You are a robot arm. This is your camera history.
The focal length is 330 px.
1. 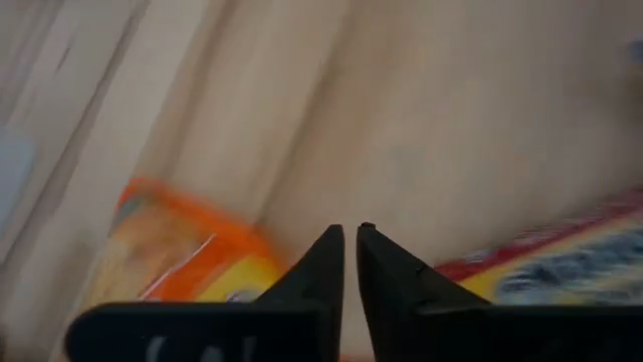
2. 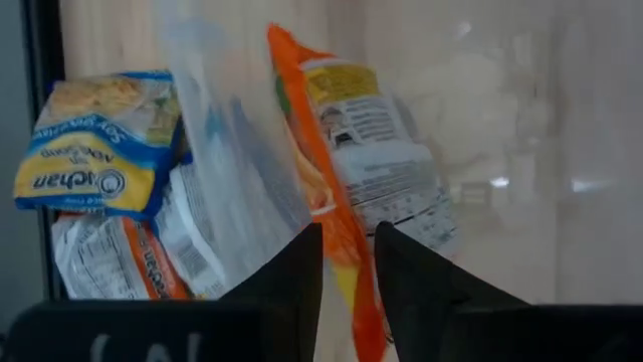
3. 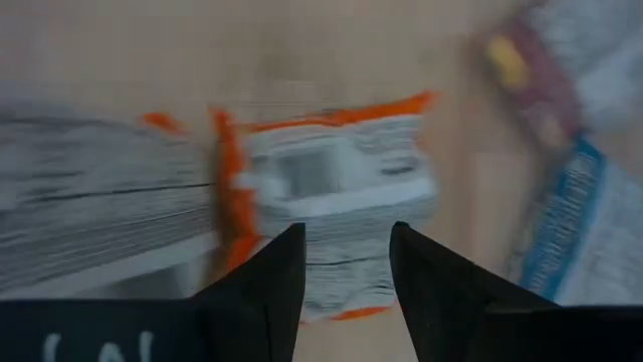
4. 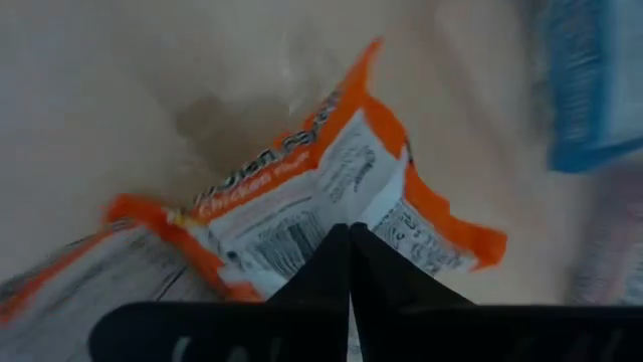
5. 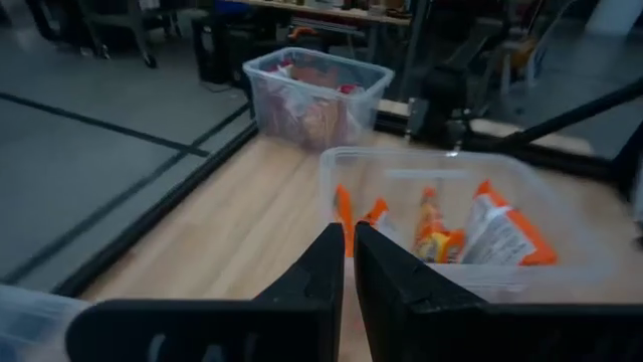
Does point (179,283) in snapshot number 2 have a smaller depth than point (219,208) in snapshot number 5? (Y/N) Y.
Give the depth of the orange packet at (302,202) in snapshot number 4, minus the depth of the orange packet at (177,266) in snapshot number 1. -50 millimetres.
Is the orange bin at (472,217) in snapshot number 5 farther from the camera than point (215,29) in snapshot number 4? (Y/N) Y.
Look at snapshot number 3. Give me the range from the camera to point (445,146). Approx. 214 millimetres.
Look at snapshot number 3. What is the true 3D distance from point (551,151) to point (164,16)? Approx. 262 millimetres.
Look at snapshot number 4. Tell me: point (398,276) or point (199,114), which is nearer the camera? Point (398,276).
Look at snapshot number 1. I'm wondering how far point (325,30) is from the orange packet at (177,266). Approx. 156 millimetres.
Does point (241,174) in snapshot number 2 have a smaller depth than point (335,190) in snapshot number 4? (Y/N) N.
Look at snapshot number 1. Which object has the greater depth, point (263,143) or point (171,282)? Point (263,143).
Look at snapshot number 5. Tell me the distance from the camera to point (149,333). Approx. 35 millimetres.
